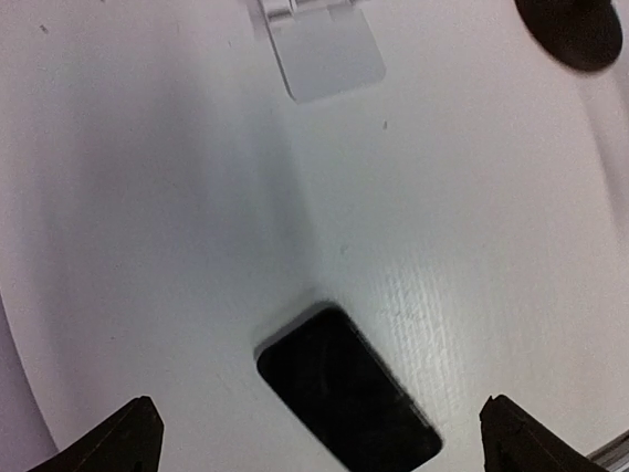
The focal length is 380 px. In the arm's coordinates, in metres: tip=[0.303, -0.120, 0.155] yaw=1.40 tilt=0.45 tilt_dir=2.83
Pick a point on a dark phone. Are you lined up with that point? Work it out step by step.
Dark phone: at (323, 368)
Going straight down, the gripper lands at: (304, 311)
Offset right in the picture ≈ 0.013 m
Offset up in the picture ≈ -0.040 m
Picture right, in the arm's axes = (cos(yaw), sin(yaw)) = (cos(1.40), sin(1.40)) = (0.170, 0.985)
Picture up, in the arm's axes = (-sin(yaw), cos(yaw)) = (-0.985, 0.170)
Move = offset right · picture right + offset up · picture up = 0.013 · (0.170, 0.985) + (-0.040) · (-0.985, 0.170) = (0.042, 0.006) m
Goal = tip + move = (0.303, -0.120) + (0.042, 0.006) = (0.345, -0.114) m
Distance to move = √(0.042² + 0.006²) = 0.042 m
Lined up (within 0.02 m)? 0.042 ≥ 0.02, so no
